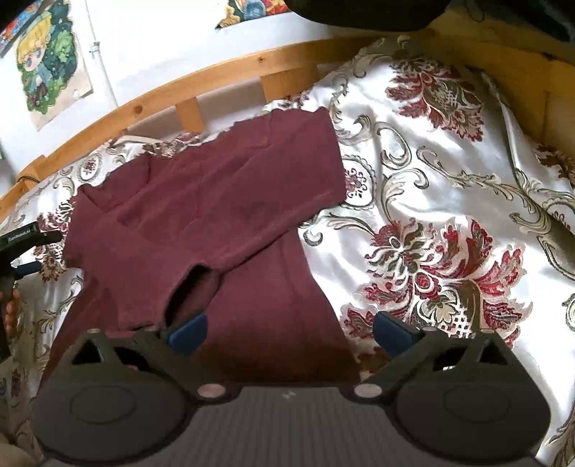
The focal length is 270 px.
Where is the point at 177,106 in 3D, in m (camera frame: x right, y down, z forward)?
(-0.240, -0.305, 0.471)

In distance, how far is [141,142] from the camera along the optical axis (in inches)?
19.50

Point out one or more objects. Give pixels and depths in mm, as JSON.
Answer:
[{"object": "bedspread", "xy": [450, 200], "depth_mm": 221}, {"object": "maroon garment", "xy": [215, 222], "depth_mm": 311}]

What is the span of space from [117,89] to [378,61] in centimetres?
58.9

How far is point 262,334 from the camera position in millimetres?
211

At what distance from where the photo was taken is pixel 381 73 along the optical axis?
320 millimetres

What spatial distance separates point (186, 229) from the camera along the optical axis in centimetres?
31.3

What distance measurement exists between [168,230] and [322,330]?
23.5cm

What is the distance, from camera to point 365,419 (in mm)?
46

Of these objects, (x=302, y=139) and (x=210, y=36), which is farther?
(x=210, y=36)

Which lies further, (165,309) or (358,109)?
(358,109)

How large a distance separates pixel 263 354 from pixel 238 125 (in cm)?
41.4

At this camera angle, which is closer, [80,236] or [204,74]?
[80,236]

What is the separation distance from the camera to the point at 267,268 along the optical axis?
0.26m

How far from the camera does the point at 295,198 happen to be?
0.30m

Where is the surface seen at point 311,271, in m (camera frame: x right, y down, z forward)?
(0.019, 0.019, 0.244)

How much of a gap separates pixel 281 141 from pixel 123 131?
16.86 inches

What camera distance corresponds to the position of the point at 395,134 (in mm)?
284
